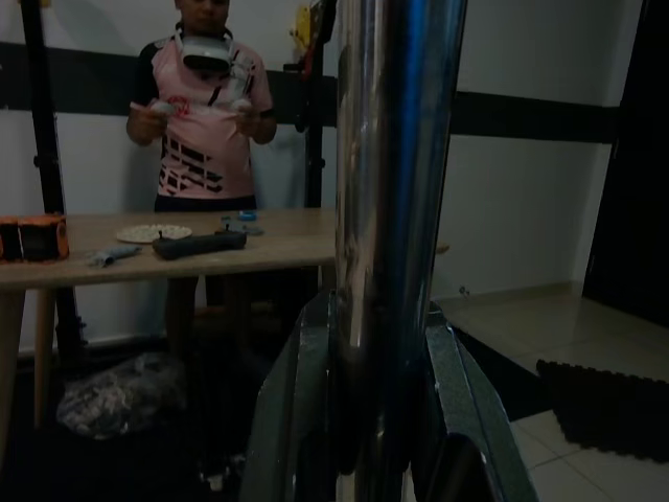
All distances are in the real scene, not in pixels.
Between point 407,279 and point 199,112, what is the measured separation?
1.278 meters

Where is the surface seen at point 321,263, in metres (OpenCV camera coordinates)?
(-0.034, 0.015, 0.880)

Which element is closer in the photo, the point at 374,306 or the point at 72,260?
the point at 374,306

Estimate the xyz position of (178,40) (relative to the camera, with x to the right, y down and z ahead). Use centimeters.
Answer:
(-45.5, -61.6, 116.2)

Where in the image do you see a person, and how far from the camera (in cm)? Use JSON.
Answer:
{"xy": [204, 115], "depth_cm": 120.3}

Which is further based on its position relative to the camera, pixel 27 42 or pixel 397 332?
pixel 27 42

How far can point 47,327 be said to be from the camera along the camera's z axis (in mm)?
1081

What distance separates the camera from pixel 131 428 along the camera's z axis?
46.56 inches

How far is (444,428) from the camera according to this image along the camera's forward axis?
0.063 meters

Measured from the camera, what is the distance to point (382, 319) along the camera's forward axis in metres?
0.069

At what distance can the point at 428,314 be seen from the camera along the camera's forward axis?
75mm

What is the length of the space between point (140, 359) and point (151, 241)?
0.569m

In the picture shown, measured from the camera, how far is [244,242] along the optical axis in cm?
87.8

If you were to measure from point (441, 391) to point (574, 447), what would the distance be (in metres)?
1.454

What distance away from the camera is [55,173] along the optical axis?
1199mm

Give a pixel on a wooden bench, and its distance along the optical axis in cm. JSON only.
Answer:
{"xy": [293, 241], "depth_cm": 98.2}

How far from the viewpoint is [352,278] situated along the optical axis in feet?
0.228

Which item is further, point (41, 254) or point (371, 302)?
point (41, 254)

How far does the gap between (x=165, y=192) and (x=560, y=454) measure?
140.0 cm
